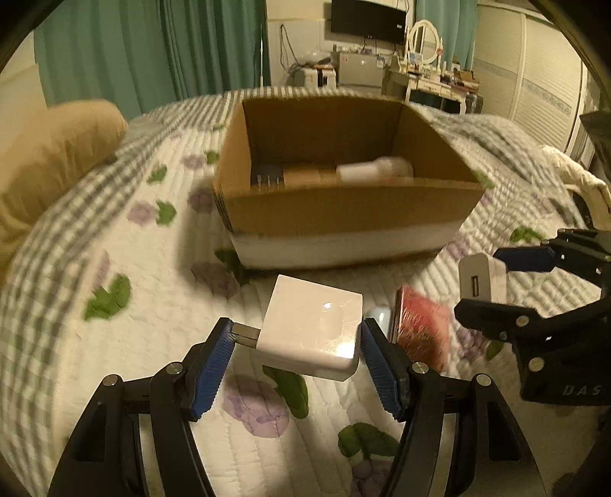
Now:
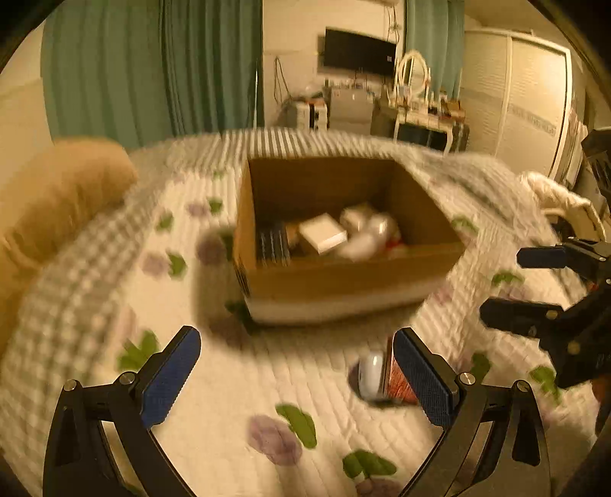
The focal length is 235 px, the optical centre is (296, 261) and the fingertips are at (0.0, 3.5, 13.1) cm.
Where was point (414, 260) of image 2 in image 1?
[426, 192]
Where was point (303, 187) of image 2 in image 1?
[303, 128]
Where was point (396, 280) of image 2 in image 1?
[406, 219]
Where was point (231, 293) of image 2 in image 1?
[223, 240]
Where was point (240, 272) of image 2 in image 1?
[218, 199]
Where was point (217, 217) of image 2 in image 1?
[212, 167]
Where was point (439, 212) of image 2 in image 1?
[453, 152]
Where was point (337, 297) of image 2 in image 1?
[336, 232]
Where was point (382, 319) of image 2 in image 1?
[390, 271]
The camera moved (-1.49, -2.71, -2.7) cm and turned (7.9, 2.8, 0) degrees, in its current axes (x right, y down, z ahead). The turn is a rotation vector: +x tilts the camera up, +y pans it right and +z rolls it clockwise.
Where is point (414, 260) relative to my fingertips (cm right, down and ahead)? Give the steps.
Match in image 1: (426, 192)
Lens distortion: too large to triangulate
Depth ≈ 18.1 cm
Right of the camera ≈ 10.0 cm
Down from the camera ≈ -0.1 cm
Offset = (right, down, depth) - fingertips = (10.0, -0.1, 18.1) - (0.0, 3.5, 13.1) = (10.0, -3.6, 5.0) cm
Between the fingers? no
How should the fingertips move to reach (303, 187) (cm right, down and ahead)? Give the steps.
Match in image 1: (303, 128)
Lens distortion: too large to triangulate
Depth ≈ 32.2 cm
Right of the camera ≈ 1.1 cm
Down from the camera ≈ -10.5 cm
Offset = (right, down, depth) - fingertips = (1.1, -10.5, 32.2) - (0.0, 3.5, 13.1) = (1.1, -14.0, 19.1) cm
Between the fingers? no
